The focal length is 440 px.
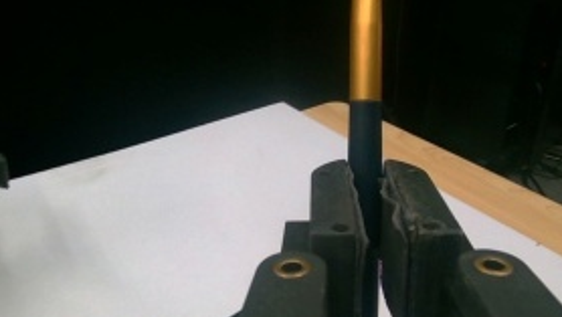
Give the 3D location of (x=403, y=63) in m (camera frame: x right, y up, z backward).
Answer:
(0.429, 0.333, -1.511)

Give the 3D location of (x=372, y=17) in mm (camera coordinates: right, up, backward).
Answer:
(17, 27, -82)

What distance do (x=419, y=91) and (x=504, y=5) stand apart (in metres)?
0.41

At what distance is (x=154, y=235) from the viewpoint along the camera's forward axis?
40.2 cm

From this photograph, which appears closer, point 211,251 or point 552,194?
point 211,251

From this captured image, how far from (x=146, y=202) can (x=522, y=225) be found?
0.37 metres

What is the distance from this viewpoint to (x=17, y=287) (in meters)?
0.36

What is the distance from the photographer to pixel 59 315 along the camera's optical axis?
329mm

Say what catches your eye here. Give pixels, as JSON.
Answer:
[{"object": "gold band", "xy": [364, 39]}]

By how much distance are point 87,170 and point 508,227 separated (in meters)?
0.45

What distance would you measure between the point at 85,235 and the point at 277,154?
0.706 ft

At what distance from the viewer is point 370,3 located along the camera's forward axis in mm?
82

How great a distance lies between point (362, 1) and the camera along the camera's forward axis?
0.08m

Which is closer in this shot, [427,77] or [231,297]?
[231,297]

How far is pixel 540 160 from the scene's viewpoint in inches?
67.62

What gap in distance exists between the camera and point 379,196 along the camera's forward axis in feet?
0.29

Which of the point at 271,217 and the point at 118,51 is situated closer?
the point at 271,217

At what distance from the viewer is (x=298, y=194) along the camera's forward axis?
1.459ft
